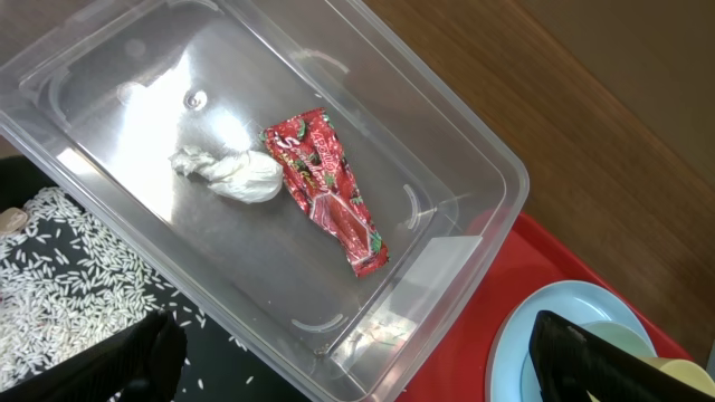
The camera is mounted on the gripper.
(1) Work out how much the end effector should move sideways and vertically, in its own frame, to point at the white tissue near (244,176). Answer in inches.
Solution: 3.1 left, 0.8 down
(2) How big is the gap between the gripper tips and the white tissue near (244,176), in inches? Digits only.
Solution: 7.0
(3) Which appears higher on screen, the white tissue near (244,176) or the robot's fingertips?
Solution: the white tissue near (244,176)
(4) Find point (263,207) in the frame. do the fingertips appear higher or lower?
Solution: lower
